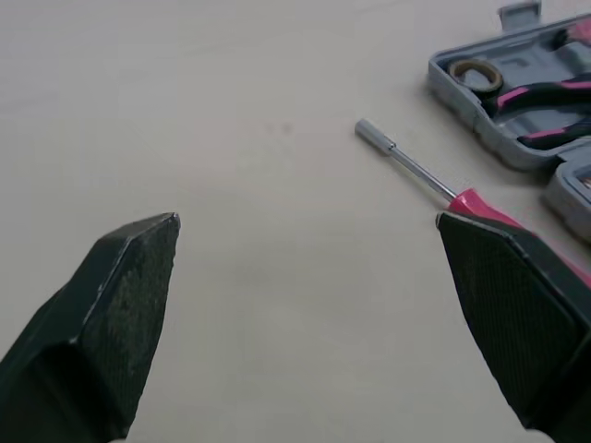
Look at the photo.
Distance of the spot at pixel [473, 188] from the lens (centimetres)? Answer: 21.9 centimetres
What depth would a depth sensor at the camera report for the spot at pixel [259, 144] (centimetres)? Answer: 25.9 centimetres
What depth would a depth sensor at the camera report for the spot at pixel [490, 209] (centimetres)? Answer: 20.4 centimetres
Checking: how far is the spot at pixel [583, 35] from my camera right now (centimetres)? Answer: 29.3 centimetres
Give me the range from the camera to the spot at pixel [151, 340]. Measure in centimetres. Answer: 7.7 centimetres
